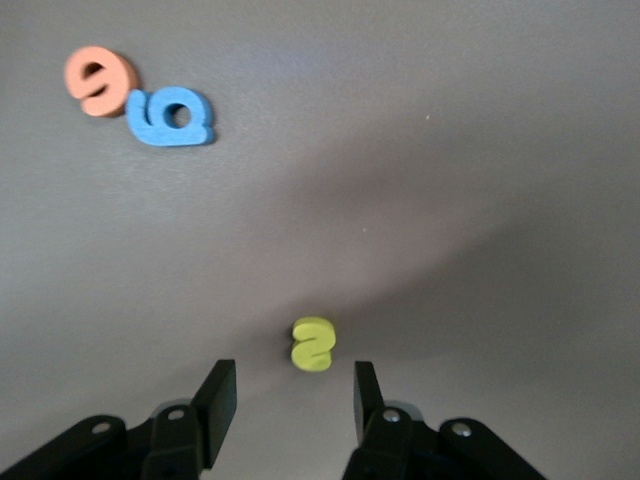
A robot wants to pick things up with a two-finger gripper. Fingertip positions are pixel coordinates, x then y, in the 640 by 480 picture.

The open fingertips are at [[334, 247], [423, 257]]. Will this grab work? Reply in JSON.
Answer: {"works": false, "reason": "misses"}

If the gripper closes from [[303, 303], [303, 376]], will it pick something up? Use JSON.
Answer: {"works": true}

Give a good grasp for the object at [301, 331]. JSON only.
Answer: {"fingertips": [[270, 338], [355, 343]]}

